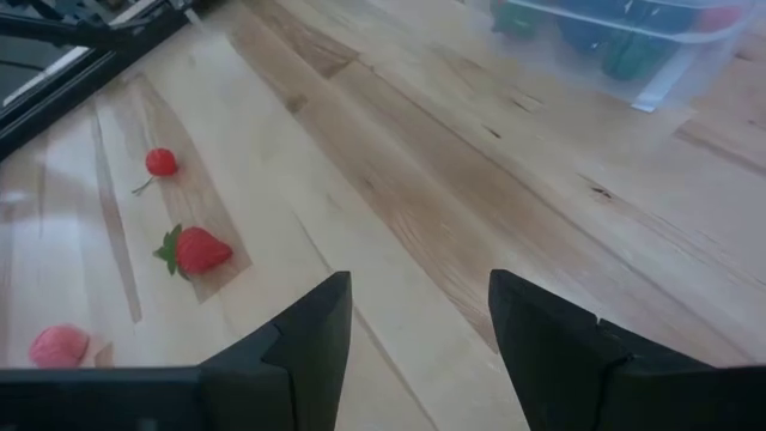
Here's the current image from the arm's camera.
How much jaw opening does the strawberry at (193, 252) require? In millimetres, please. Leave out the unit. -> 37
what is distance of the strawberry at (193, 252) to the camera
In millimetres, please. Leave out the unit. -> 263
